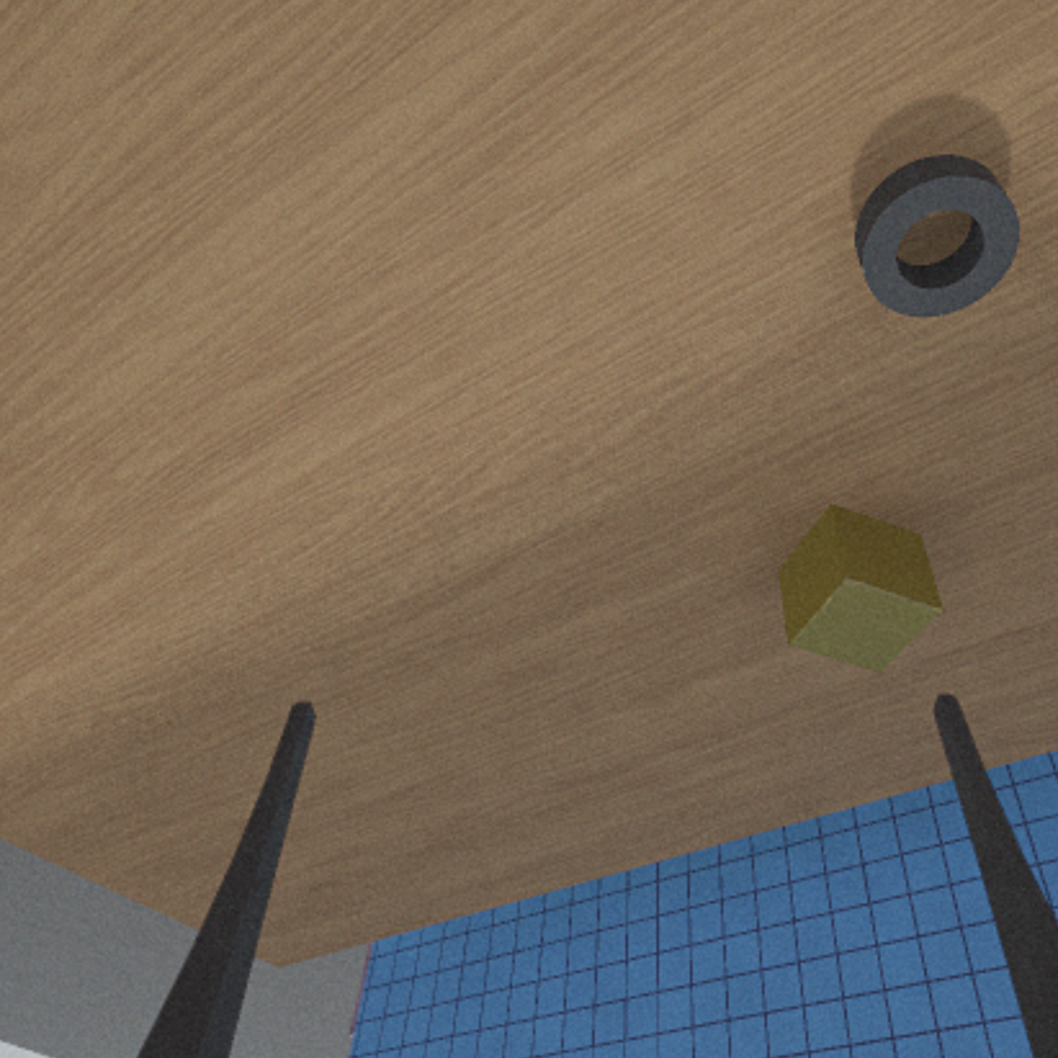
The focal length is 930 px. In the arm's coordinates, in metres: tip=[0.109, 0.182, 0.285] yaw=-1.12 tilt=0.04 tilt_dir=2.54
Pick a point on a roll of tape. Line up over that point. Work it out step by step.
Roll of tape: pixel (964, 263)
Going straight down, the gripper lands at: (640, 77)
Error right in the picture ≈ 0.127 m
Error up in the picture ≈ -0.066 m
Picture right, in the arm's axes = (cos(yaw), sin(yaw)) = (cos(-1.12), sin(-1.12)) = (0.436, -0.900)
Picture up, in the arm's axes = (-sin(yaw), cos(yaw)) = (0.900, 0.436)
Move = error right × picture right + error up × picture up = 0.127 × (0.436, -0.900) + (-0.066) × (0.900, 0.436) = (-0.004, -0.143) m
Goal = tip + move = (0.109, 0.182) + (-0.004, -0.143) = (0.105, 0.039) m
Length of the move = √((-0.004)² + (-0.143)²) = 0.143 m
Lined up already (within 0.02 m)? 0.143 ≥ 0.02, so no
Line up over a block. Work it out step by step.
Block: pixel (858, 590)
Going straight down, the gripper lands at: (640, 77)
Error right in the picture ≈ 0.103 m
Error up in the picture ≈ -0.208 m
Picture right, in the arm's axes = (cos(yaw), sin(yaw)) = (cos(-1.12), sin(-1.12)) = (0.436, -0.900)
Picture up, in the arm's axes = (-sin(yaw), cos(yaw)) = (0.900, 0.436)
Move = error right × picture right + error up × picture up = 0.103 × (0.436, -0.900) + (-0.208) × (0.900, 0.436) = (-0.142, -0.183) m
Goal = tip + move = (0.109, 0.182) + (-0.142, -0.183) = (-0.033, -0.001) m
Length of the move = √((-0.142)² + (-0.183)²) = 0.232 m
Lined up already (within 0.02 m)? 0.232 ≥ 0.02, so no
